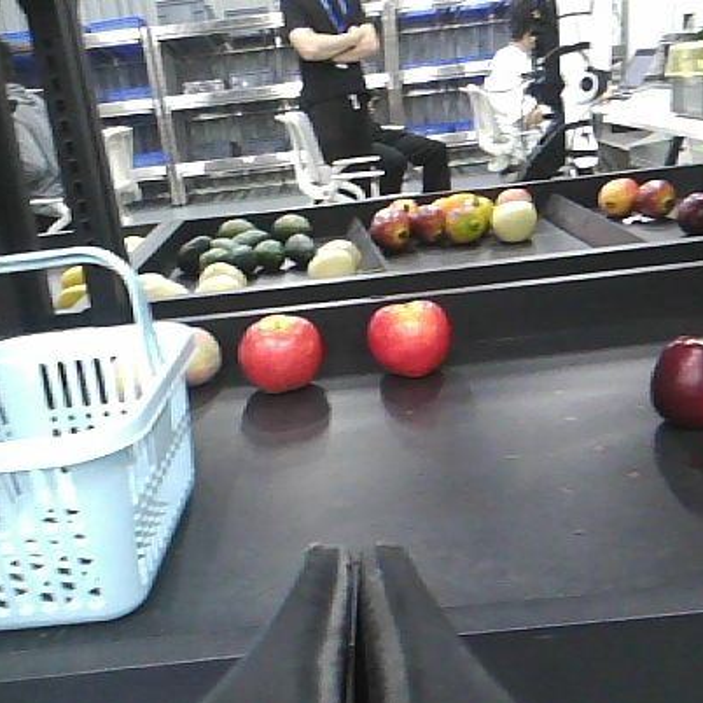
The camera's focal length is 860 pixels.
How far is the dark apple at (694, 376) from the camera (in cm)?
78.4
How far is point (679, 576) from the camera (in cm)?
58.9
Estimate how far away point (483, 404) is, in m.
0.921
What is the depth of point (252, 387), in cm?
105.8
